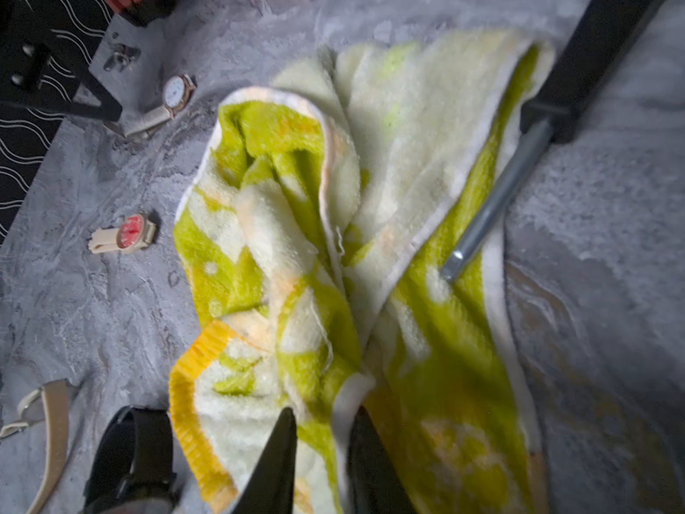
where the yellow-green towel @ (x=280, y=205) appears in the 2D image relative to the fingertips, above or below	above
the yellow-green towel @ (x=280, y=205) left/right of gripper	left
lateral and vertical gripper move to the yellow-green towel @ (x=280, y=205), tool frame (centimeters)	2 to the left; 5 up
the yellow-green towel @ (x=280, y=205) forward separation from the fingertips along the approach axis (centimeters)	7
